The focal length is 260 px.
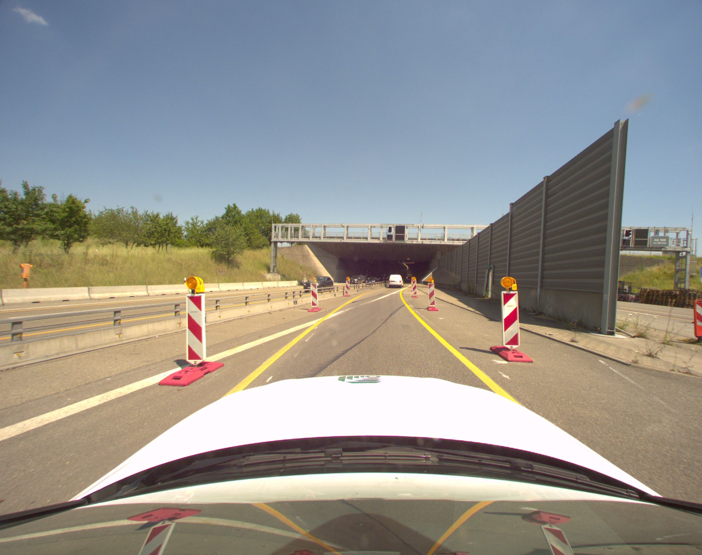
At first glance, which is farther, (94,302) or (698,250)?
(698,250)

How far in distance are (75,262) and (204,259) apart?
1392cm

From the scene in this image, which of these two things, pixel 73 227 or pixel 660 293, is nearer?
pixel 73 227

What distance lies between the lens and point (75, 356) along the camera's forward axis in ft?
16.8

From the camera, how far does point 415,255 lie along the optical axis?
58770 millimetres

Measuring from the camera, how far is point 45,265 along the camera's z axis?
61.7ft

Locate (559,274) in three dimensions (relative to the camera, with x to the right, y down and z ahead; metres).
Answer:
(7.61, -0.04, 9.79)

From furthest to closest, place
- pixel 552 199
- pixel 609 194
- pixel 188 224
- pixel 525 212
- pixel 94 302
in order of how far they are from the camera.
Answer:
1. pixel 188 224
2. pixel 94 302
3. pixel 525 212
4. pixel 552 199
5. pixel 609 194

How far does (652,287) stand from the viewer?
3167cm

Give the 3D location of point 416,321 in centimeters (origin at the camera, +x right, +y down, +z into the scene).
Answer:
(207, 155, 896)

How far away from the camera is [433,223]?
36.8 m

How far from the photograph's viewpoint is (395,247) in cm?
5730

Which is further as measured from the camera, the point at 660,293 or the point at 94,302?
the point at 660,293

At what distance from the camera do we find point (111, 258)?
23878 millimetres

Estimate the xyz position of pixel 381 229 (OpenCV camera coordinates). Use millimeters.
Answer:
(3740, -6692, 38189)

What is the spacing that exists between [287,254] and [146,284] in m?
33.1

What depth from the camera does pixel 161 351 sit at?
18.0 feet

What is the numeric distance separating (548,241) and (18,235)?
33.4m

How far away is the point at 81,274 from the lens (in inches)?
769

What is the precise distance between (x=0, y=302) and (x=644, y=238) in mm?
53363

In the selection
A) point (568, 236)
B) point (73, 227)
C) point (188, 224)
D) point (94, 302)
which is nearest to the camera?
point (568, 236)

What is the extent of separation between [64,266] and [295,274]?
3180cm

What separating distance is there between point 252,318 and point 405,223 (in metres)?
30.7
